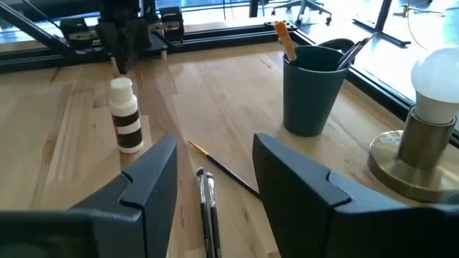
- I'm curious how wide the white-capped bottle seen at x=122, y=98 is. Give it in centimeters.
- Approximately 3.1cm
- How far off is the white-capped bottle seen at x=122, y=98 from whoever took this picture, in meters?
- Approximately 0.347m
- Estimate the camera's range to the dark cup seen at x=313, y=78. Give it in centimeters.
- Approximately 34.9cm
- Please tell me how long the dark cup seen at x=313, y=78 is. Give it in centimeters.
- Approximately 12.1cm
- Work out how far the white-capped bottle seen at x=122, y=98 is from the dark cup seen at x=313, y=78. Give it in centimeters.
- Approximately 22.5cm
